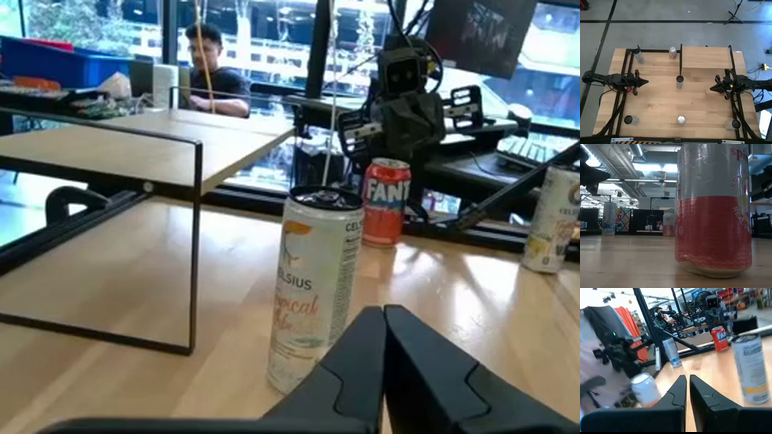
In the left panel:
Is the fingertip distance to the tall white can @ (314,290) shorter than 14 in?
Yes
